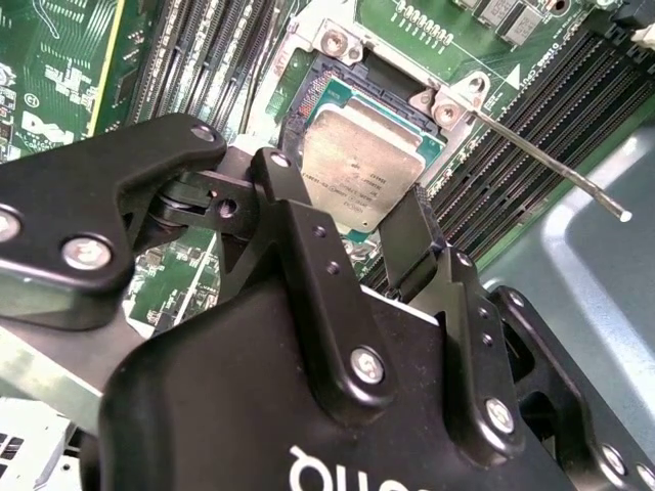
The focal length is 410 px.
Where along the depth axis is pixel <18, 51>, counting from the camera? Measure in cm. Answer: 13.9
Where along the depth axis is pixel <116, 364>, counting from the camera? Measure in cm. Answer: 6.3
Where along the depth axis is pixel <638, 347>, counting from the camera? Measure in cm. Answer: 12.2
Where along the depth axis is pixel <387, 147>, counting from the camera? Measure in cm. Answer: 14.1
Where along the depth axis is pixel <346, 34>, counting from the camera? Measure in cm. Answer: 13.1
